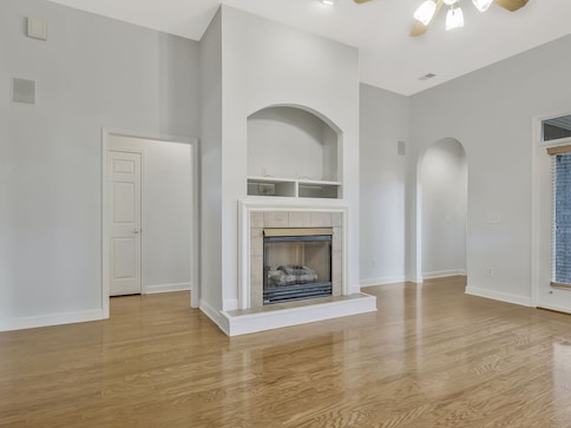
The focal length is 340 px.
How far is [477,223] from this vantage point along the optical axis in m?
4.96

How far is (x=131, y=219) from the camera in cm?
512

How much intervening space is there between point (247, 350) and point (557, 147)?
4248 millimetres

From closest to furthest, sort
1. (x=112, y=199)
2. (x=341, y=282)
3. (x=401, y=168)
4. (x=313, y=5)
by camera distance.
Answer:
(x=313, y=5) → (x=341, y=282) → (x=112, y=199) → (x=401, y=168)

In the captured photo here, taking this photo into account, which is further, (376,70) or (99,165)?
(376,70)

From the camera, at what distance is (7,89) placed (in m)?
3.44

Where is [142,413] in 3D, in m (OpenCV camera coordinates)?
(-0.84, 1.17, 2.04)

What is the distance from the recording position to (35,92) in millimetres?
3551

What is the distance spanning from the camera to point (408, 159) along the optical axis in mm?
5998

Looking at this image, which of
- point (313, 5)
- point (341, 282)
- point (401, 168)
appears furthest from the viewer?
point (401, 168)

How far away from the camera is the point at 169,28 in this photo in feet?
13.4

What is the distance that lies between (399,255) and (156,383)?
4.58 meters

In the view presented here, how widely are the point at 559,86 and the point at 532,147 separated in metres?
0.76

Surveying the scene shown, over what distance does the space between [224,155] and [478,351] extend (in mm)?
2996

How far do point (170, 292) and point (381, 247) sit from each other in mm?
3467

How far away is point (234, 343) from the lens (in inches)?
123

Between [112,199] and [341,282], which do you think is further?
[112,199]

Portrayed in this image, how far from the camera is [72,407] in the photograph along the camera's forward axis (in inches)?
82.8

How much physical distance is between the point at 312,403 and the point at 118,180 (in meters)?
4.25

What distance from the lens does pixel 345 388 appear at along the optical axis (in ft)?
7.50

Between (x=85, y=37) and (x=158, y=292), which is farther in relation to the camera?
(x=158, y=292)

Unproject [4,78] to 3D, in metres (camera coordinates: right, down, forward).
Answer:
(-2.79, -1.35, 3.43)

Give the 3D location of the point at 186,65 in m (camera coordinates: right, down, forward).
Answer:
(-1.23, -1.87, 4.28)
